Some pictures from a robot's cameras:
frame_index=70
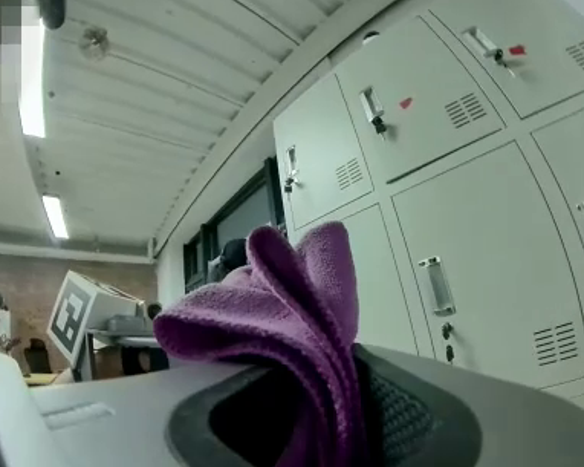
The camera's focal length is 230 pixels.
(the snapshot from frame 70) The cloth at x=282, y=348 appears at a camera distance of 86 mm.
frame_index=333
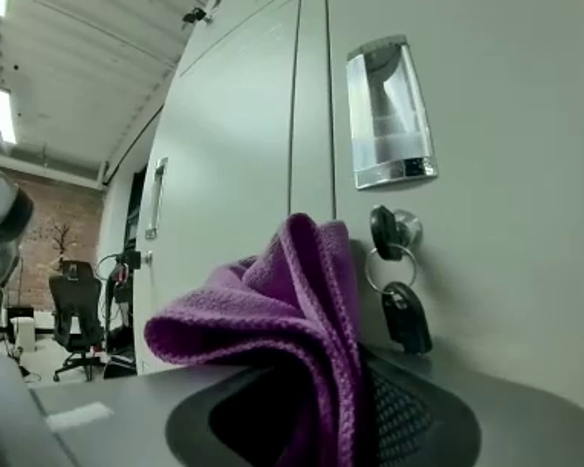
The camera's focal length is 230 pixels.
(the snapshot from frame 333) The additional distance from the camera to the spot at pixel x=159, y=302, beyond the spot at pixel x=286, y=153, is 96 mm.
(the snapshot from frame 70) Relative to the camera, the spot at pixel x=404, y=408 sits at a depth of 59 mm.
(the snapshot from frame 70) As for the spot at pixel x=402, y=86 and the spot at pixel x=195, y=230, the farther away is the spot at pixel x=195, y=230.
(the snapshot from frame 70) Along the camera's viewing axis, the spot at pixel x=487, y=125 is 312 mm out.
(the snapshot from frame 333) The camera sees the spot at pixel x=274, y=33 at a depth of 200 mm.
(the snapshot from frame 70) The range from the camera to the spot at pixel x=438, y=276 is 367 mm.
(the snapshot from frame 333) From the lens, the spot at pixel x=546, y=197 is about 62 mm away.
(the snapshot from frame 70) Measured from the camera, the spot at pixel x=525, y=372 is 227 mm away.
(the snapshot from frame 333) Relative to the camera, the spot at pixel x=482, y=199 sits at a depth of 81 mm.
